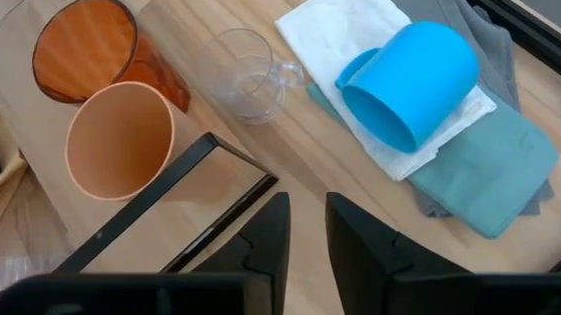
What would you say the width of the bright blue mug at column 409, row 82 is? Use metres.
0.112
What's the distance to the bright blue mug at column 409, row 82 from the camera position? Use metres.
0.249
